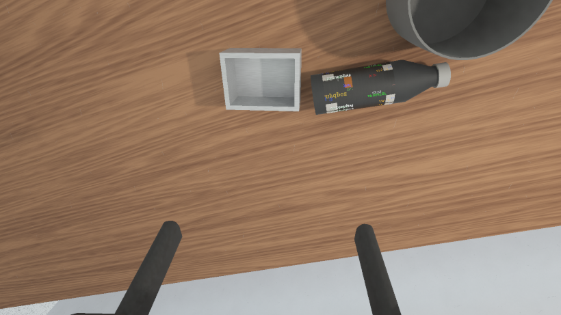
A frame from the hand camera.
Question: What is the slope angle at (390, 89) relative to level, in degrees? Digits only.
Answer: 1

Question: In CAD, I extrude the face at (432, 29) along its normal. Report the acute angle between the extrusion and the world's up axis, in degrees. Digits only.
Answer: 0

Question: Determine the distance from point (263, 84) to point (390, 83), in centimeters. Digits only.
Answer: 17

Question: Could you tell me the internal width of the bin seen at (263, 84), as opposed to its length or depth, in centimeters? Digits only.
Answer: 6

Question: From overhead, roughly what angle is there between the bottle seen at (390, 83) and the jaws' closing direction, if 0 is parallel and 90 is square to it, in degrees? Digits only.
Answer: 11

